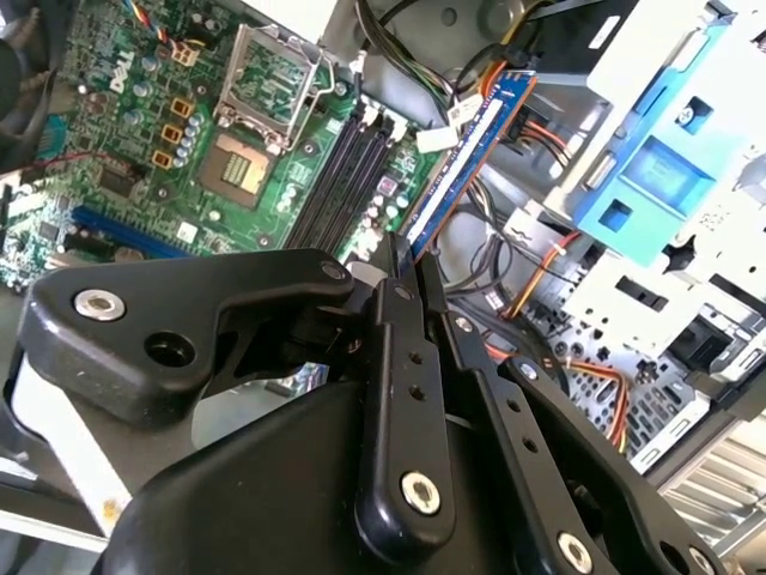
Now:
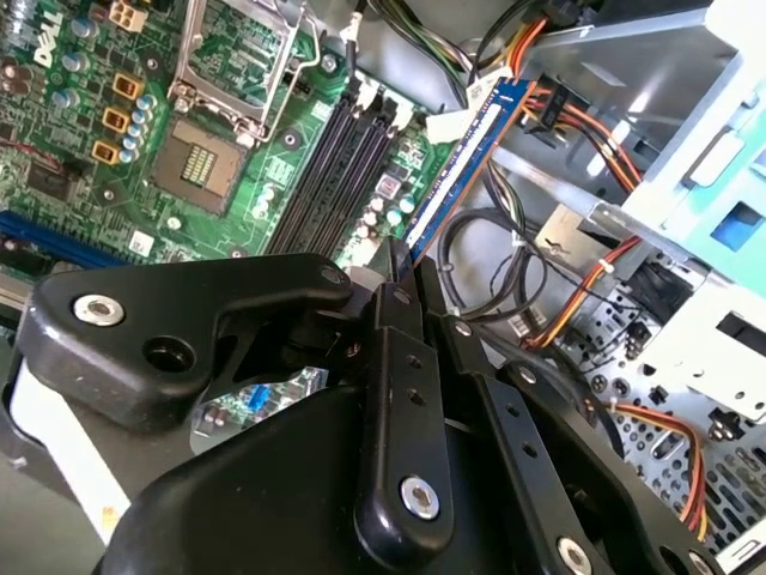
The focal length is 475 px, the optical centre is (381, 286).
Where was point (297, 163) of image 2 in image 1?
[314, 167]
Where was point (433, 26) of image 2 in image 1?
[423, 59]
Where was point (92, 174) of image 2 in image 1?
[150, 176]
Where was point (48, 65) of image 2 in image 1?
[120, 91]
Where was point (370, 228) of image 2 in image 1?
[372, 219]
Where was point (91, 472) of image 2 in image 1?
on the gripper
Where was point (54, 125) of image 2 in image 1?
[122, 137]
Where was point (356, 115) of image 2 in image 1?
[361, 130]
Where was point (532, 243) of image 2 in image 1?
[500, 232]
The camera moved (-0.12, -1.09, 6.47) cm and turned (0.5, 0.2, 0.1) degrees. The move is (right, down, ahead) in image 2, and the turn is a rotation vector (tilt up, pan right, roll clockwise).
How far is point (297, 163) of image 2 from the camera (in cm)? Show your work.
Same point in image 1: (314, 167)
Lens distortion: small
Without the rotation = (314, 167) rotated by (-0.5, -0.2, -0.1) degrees = (312, 171)
Disparity in x = 312 - 297 = 15 px
Pixels from centre = 312 - 381 = -69 px
Depth = (focal length * move right - pixels from centre * move ahead) / disparity = (475 * (-0.12) - (-69) * 6.47) / 15 = (-57 - (-446.43)) / 15 = 389.43 / 15 = 26.0 cm
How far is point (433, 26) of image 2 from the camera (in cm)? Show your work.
Same point in image 1: (423, 59)
Lens distortion: small
Without the rotation = (423, 59) rotated by (-0.5, -0.2, -0.1) degrees = (421, 64)
Disparity in y = 64 - 26 = 38 px
Pixels from centre = 64 - 286 = -222 px
Depth = (focal length * move down - pixels from centre * move ahead) / disparity = (475 * (-1.09) - (-222) * 6.47) / 38 = (-517.75 - (-1436.34)) / 38 = 918.59 / 38 = 24.2 cm
